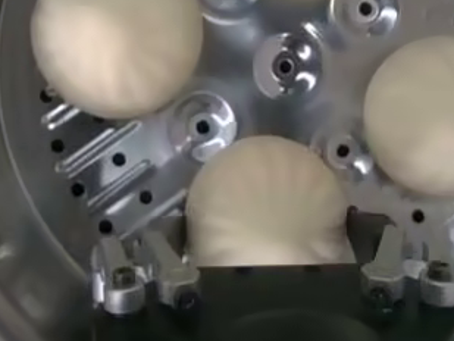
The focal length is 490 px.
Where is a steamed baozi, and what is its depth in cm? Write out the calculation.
Pixel: (269, 205)
Edge pixels: (186, 203), (345, 197)
Apparent size = sqrt((345 - 186)^2 + (203 - 197)^2) = 159 px
Real size: about 7.7 cm
Distance from the camera = focal length * real size / apparent size = 490 * 7.7 / 159 = 23.7 cm
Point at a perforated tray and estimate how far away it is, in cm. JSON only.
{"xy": [290, 63], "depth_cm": 24.6}
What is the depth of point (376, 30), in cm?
24.8
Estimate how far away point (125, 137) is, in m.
0.241
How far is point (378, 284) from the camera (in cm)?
15.2
